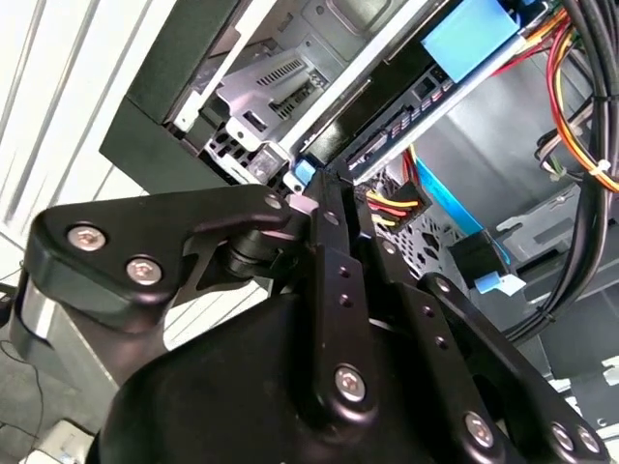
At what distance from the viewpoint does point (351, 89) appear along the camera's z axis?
0.158 meters

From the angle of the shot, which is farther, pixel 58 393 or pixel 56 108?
pixel 58 393

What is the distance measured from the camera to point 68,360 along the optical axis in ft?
0.233

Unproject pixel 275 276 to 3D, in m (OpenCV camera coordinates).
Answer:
(-0.010, 0.014, 0.114)

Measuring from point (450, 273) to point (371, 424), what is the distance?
0.241 m

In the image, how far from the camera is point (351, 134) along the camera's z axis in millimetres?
168

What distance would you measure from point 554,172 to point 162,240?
27.8 cm

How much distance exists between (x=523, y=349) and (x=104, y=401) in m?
0.234

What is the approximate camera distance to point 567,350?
0.691 ft

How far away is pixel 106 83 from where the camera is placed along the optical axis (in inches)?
14.04

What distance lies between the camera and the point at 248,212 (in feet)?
0.337

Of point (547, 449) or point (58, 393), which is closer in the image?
point (547, 449)

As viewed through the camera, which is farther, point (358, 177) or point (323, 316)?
point (358, 177)

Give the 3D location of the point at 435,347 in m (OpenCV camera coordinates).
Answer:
(0.027, 0.025, 0.082)

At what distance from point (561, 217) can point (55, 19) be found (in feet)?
1.446

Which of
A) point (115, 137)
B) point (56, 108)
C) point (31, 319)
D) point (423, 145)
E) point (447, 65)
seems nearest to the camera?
point (31, 319)

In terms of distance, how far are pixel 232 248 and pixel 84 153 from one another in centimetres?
37.8

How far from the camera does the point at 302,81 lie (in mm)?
259

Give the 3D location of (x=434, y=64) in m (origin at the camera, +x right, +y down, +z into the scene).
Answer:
(0.049, -0.064, 0.146)

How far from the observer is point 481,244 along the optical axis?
0.153 metres

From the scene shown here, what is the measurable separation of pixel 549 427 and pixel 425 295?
0.038m

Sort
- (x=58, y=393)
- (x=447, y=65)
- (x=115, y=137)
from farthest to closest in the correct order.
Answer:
(x=58, y=393), (x=115, y=137), (x=447, y=65)

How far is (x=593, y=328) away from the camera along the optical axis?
0.716ft
